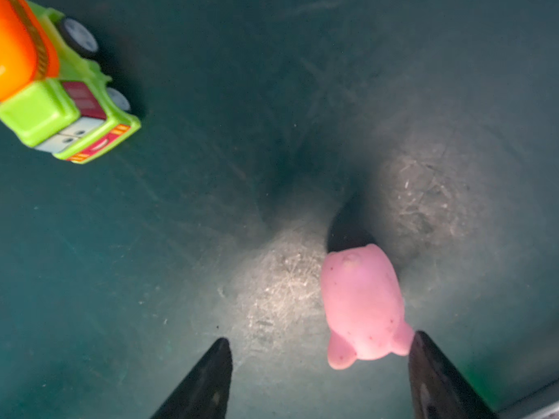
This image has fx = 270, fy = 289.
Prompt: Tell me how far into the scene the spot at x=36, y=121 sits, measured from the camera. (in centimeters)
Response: 9.2 cm

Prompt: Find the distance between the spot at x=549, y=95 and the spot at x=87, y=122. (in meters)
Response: 0.158 m

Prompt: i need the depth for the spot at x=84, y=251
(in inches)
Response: 5.6 in

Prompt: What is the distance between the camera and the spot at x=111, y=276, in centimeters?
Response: 14.4 cm

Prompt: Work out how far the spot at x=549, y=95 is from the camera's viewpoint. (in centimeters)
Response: 8.3 cm

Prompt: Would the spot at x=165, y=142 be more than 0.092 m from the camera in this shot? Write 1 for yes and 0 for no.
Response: 1

